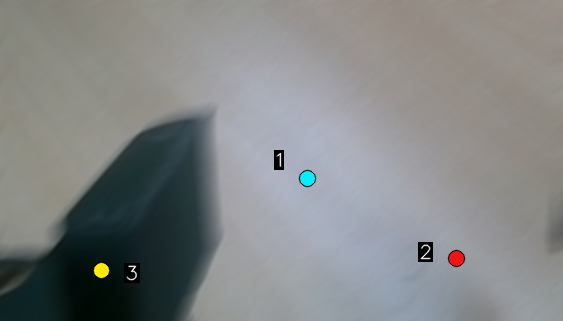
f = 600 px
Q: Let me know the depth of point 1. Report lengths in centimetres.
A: 14.9 centimetres
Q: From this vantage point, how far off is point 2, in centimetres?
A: 13.7 centimetres
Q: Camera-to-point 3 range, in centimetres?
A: 7.4 centimetres
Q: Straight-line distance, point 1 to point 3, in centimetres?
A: 8.0 centimetres
